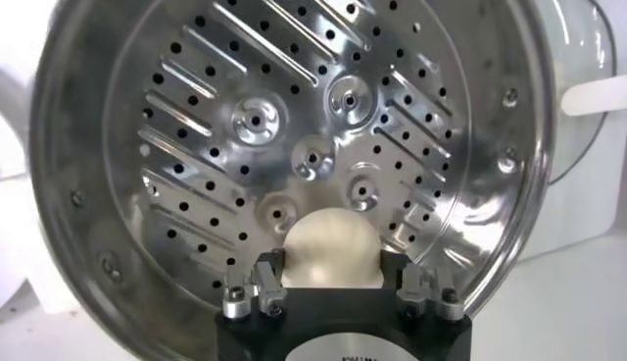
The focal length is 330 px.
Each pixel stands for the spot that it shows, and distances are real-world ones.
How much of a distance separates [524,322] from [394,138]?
350mm

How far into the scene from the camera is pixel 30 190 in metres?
0.14

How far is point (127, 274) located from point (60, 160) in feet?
0.26

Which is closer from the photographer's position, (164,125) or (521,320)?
(164,125)

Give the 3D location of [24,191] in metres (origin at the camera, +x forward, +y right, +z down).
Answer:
(0.160, -0.145, 0.004)

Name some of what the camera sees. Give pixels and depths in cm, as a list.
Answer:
- perforated tray [294,128]: 23.8 cm

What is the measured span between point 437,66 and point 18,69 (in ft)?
1.25

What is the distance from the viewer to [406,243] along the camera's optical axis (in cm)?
29.5

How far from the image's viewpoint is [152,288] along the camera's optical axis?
21.6cm

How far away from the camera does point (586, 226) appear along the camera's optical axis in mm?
559

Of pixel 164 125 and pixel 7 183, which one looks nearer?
pixel 7 183

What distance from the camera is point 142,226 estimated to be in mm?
229

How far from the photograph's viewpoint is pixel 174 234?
0.24m

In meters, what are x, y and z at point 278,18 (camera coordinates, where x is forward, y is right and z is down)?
(0.216, -0.026, -0.111)

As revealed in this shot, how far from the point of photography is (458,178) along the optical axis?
28.8 centimetres

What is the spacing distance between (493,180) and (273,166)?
0.575 feet

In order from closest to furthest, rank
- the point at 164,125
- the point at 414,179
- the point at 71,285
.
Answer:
1. the point at 71,285
2. the point at 164,125
3. the point at 414,179

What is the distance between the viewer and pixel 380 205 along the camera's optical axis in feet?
0.91
